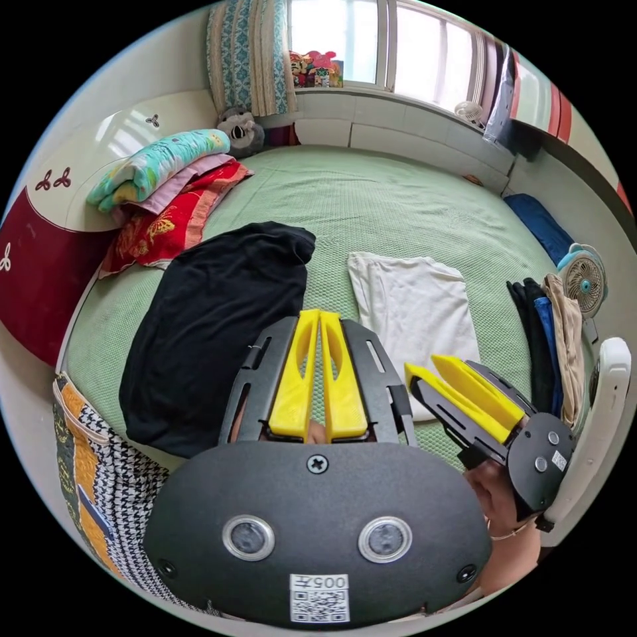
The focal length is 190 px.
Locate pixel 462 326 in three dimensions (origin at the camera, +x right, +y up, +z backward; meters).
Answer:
(0.286, -0.006, -0.314)

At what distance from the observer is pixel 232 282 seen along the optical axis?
28.5cm

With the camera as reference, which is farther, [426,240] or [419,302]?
[426,240]

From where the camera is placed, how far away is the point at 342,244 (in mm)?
406

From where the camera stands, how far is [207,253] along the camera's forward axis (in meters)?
0.294

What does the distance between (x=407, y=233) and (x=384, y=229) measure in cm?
6.5

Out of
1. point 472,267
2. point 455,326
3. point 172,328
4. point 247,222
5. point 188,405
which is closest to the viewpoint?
point 188,405

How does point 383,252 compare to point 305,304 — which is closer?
point 305,304

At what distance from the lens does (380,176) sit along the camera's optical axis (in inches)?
27.32

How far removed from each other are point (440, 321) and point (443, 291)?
0.229ft

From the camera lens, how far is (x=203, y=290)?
27.8cm

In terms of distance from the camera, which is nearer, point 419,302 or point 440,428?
point 440,428

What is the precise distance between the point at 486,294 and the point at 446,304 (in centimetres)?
15.7

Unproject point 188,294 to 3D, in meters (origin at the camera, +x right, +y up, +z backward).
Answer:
(-0.228, 0.050, -0.271)

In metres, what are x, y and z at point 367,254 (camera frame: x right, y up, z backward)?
(0.104, 0.152, -0.388)

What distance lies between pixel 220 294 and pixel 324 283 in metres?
0.189

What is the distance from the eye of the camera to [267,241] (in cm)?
30.1

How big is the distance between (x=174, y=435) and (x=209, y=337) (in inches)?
6.72

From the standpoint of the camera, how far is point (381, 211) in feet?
1.620

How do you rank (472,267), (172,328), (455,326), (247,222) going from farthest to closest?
(247,222) → (472,267) → (455,326) → (172,328)

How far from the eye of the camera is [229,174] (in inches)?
21.88

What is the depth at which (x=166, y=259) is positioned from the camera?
39.7 cm

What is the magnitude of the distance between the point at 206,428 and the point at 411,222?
26.85 inches
